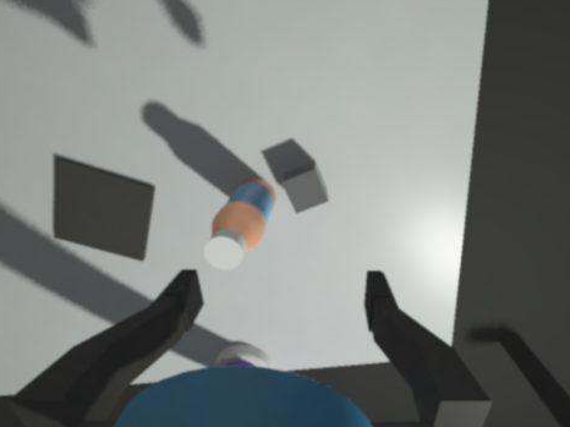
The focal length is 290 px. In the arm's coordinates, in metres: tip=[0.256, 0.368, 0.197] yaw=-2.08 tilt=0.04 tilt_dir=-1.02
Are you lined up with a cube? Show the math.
Cube: pixel (305, 187)
Going straight down, the gripper lands at: (300, 189)
Offset right in the image ≈ 0.005 m
Offset up in the image ≈ 0.002 m
Image right, in the arm's axes = (cos(yaw), sin(yaw)) = (cos(-2.08), sin(-2.08)) = (-0.487, -0.873)
Image up, in the arm's axes = (-sin(yaw), cos(yaw)) = (0.873, -0.487)
Move = offset right × image right + offset up × image up = 0.005 × (-0.487, -0.873) + 0.002 × (0.873, -0.487) = (-0.001, -0.005) m
New position = tip + move = (0.256, 0.368) + (-0.001, -0.005) = (0.255, 0.363) m
Distance to move = √((-0.001)² + (-0.005)²) = 0.005 m
Lined up (within 0.02 m)? 0.005 < 0.02, so yes
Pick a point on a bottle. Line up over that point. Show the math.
Bottle: pixel (240, 224)
Going straight down, the gripper lands at: (300, 189)
Offset right in the image ≈ -0.048 m
Offset up in the image ≈ -0.008 m
Image right, in the arm's axes = (cos(yaw), sin(yaw)) = (cos(-2.08), sin(-2.08)) = (-0.487, -0.873)
Image up, in the arm's axes = (-sin(yaw), cos(yaw)) = (0.873, -0.487)
Move = offset right × image right + offset up × image up = -0.048 × (-0.487, -0.873) + (-0.008) × (0.873, -0.487) = (0.016, 0.046) m
New position = tip + move = (0.256, 0.368) + (0.016, 0.046) = (0.272, 0.414) m
Distance to move = √(0.016² + 0.046²) = 0.049 m
Lined up before the move (within 0.02 m)? 0.049 ≥ 0.02, so no
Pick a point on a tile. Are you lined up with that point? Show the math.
Tile: pixel (102, 209)
Going straight down, the gripper lands at: (300, 189)
Offset right in the image ≈ -0.241 m
Offset up in the image ≈ -0.036 m
Image right, in the arm's axes = (cos(yaw), sin(yaw)) = (cos(-2.08), sin(-2.08)) = (-0.487, -0.873)
Image up, in the arm's axes = (-sin(yaw), cos(yaw)) = (0.873, -0.487)
Move = offset right × image right + offset up × image up = -0.241 × (-0.487, -0.873) + (-0.036) × (0.873, -0.487) = (0.086, 0.228) m
New position = tip + move = (0.256, 0.368) + (0.086, 0.228) = (0.342, 0.596) m
Distance to move = √(0.086² + 0.228²) = 0.244 m
Lined up (within 0.02 m)? 0.244 ≥ 0.02, so no
